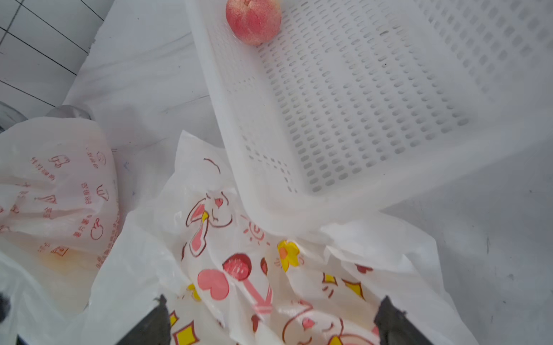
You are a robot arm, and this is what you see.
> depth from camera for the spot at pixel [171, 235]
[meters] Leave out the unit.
0.236
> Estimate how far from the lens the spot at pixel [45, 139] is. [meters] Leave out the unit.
0.286
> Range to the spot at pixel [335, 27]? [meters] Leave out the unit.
0.329
